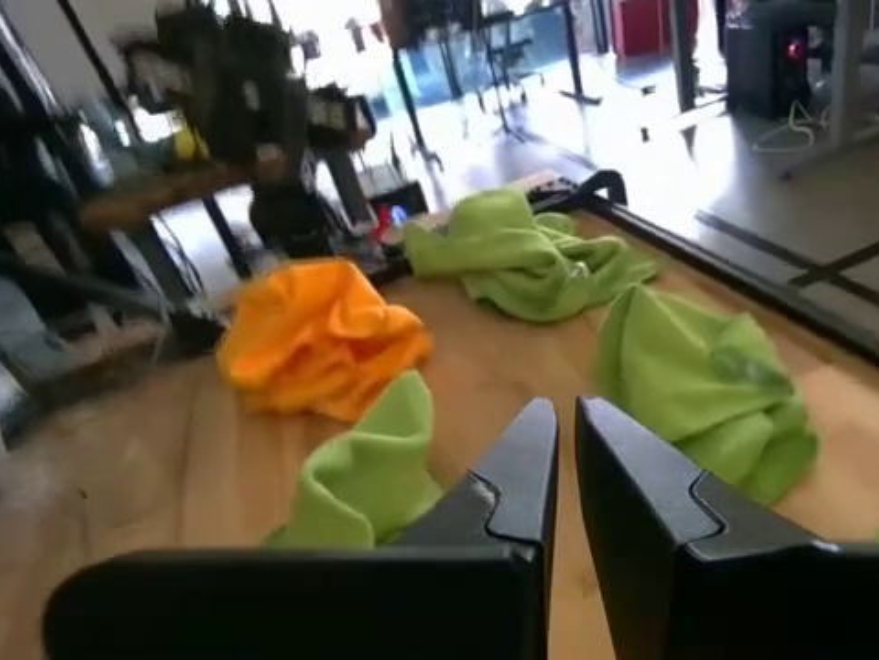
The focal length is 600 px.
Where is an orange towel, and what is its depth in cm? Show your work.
Pixel: (317, 347)
Opposite edges: (248, 402), (372, 288)
Size in pixels = √((372 − 248)² + (402 − 288)²) = 168 px
Real size ≈ 16.2 cm
Depth = focal length × real size ÷ size in pixels = 600 × 16.2 ÷ 168 = 57.9 cm
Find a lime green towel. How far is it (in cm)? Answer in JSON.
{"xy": [367, 488], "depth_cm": 35.7}
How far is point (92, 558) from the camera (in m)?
0.470
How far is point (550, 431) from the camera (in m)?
0.089
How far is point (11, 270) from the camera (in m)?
0.614
